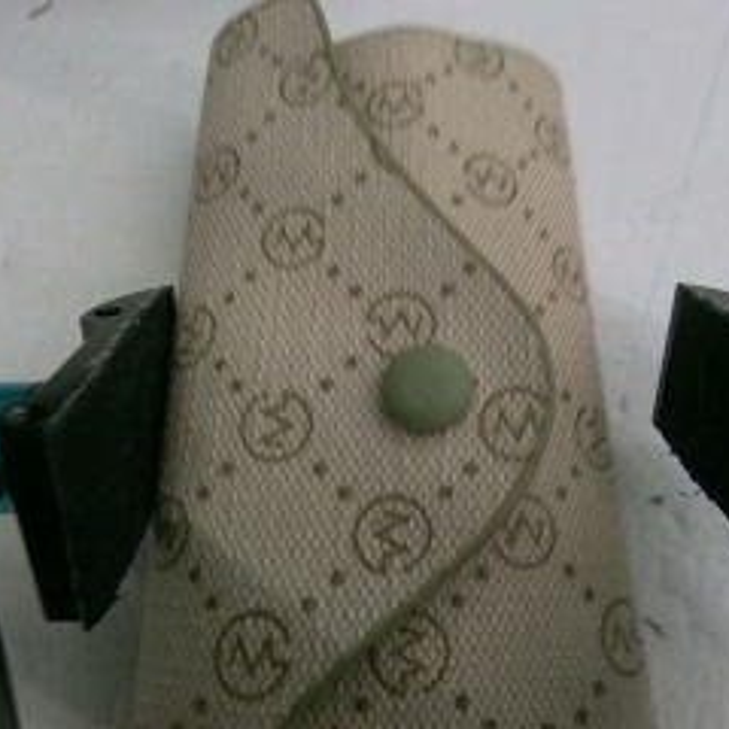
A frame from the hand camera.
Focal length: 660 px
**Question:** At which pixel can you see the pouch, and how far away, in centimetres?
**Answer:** [396, 457], 8.2 cm

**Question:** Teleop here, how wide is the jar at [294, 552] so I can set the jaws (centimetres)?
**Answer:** Not in frame.

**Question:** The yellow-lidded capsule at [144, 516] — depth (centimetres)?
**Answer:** Not in the image.

